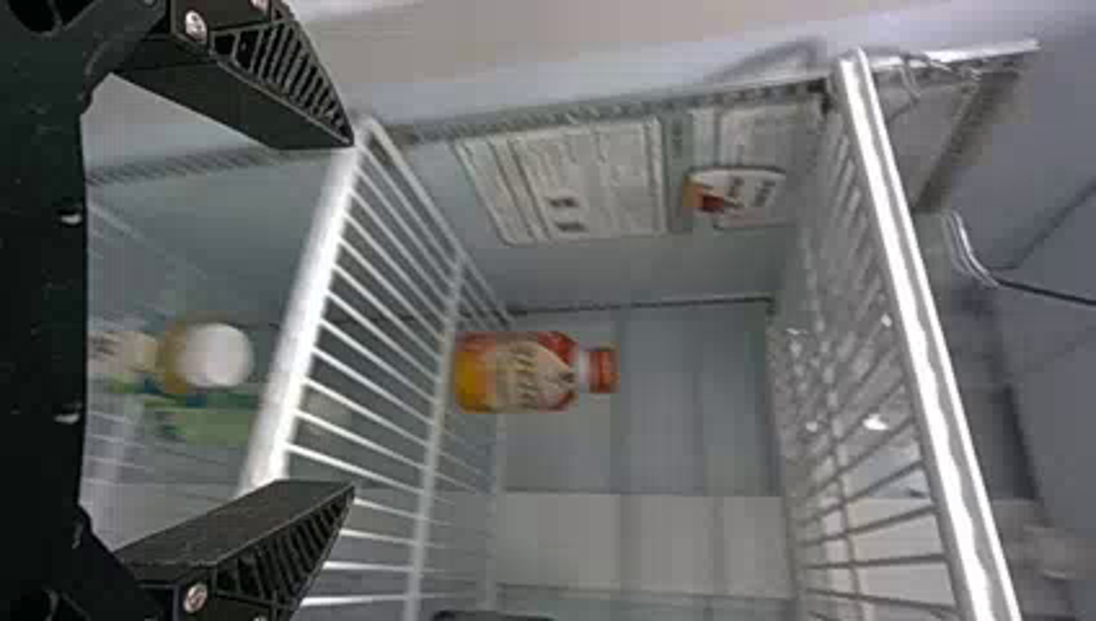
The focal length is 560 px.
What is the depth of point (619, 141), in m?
0.378
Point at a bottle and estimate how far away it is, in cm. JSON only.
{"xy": [523, 371], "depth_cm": 43.7}
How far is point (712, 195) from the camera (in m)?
0.412
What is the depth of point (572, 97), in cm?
34.7
